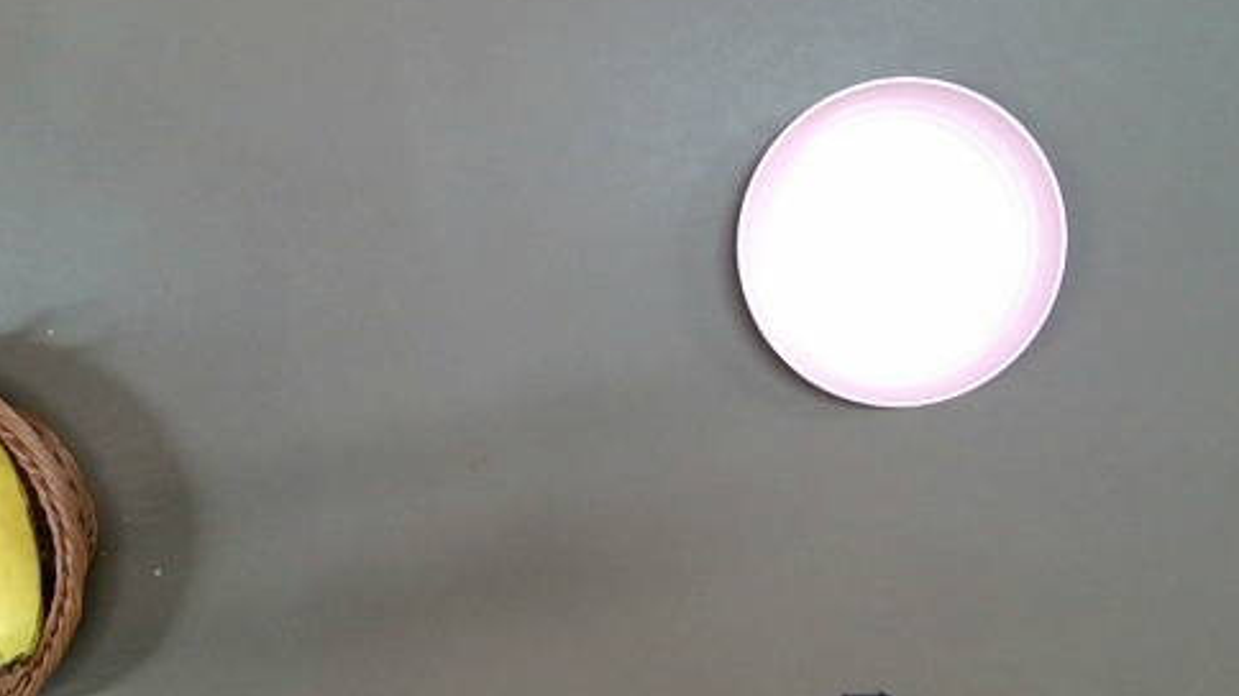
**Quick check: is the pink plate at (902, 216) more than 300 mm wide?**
no

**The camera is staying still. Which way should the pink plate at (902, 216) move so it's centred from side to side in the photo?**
left

